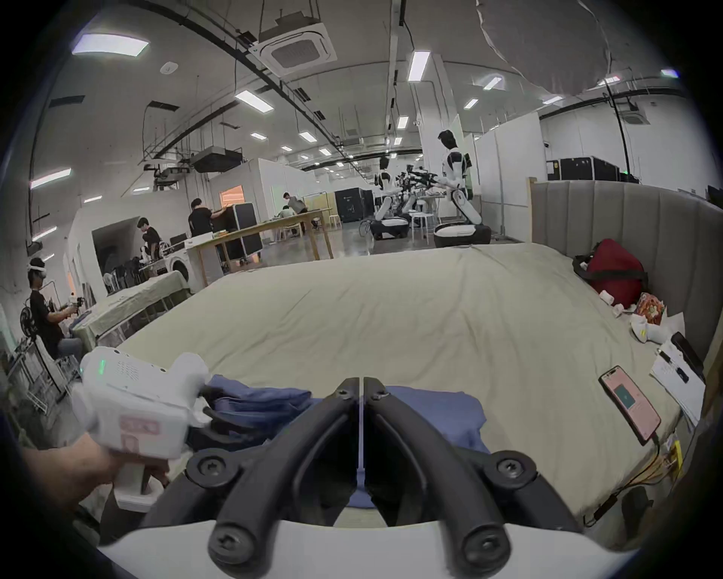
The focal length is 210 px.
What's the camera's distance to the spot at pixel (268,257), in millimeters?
Its depth is about 4550 millimeters.
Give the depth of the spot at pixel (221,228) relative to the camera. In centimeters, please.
373.2 centimeters from the camera.
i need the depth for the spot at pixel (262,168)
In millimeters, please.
That's 5945 millimeters.
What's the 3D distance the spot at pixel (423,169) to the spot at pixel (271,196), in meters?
6.180 meters
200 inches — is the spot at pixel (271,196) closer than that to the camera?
no
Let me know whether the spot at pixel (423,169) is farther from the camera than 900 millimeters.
yes
